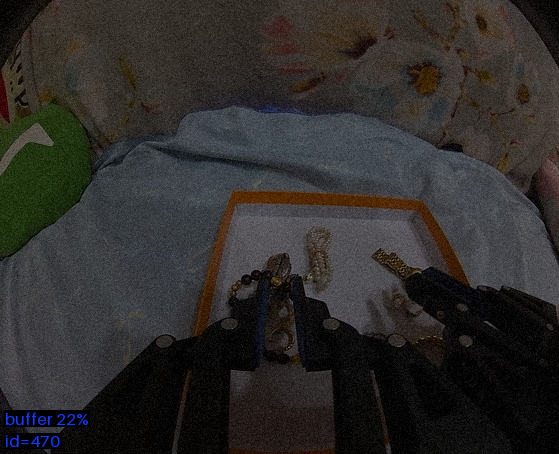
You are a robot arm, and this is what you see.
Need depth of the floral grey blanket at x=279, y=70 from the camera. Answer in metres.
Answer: About 0.250 metres from the camera.
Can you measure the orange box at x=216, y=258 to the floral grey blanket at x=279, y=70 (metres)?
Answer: The distance is about 0.272 metres.
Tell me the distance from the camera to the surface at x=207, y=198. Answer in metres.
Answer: 0.238 metres.
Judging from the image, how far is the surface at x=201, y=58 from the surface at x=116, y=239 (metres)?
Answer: ~0.265 metres
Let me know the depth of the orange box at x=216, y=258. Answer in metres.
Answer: It's about 0.149 metres away.
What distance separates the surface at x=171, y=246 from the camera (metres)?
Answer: Around 0.185 metres.
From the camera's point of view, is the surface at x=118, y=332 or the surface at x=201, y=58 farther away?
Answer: The farther one is the surface at x=201, y=58.
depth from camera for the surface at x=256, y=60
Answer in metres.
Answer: Somewhere near 0.236 metres.
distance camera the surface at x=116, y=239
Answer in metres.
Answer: Looks like 0.176 metres.
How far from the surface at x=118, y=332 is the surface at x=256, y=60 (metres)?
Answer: Around 0.352 metres.
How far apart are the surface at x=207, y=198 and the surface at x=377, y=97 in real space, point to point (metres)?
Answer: Approximately 0.299 metres.
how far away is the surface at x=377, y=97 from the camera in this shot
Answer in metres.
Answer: That's 0.274 metres.
